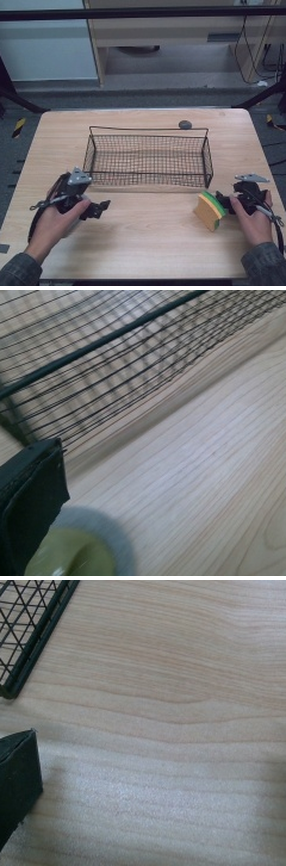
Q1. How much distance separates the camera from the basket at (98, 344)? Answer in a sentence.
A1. The camera is 12.3 centimetres from the basket at (98, 344).

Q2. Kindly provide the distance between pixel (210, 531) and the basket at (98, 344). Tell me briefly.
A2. 13.1 centimetres

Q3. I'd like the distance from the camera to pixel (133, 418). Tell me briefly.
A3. Roughly 20.4 centimetres from the viewpoint.

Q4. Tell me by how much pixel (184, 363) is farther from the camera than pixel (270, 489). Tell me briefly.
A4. Something like 5.0 centimetres.

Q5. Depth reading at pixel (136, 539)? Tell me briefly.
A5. Somewhere near 16.5 centimetres.

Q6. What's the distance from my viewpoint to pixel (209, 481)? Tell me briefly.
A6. Close to 18.0 centimetres.

